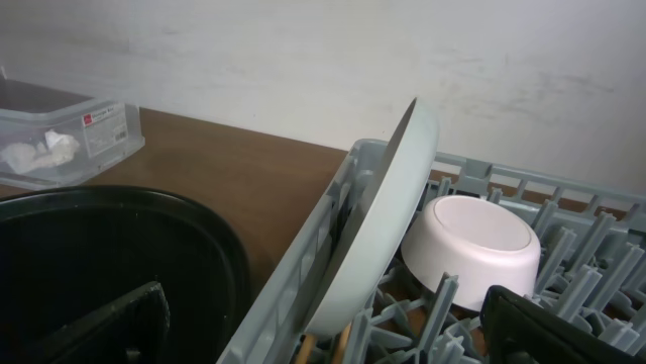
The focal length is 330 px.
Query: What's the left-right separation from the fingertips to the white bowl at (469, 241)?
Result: Right: 11.7 centimeters
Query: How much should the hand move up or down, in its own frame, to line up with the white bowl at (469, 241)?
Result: Down: 7.9 centimeters
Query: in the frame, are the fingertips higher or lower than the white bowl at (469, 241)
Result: Lower
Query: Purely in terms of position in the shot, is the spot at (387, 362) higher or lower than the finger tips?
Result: Lower
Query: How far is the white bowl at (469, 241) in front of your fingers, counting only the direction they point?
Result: Approx. 14.4 centimeters
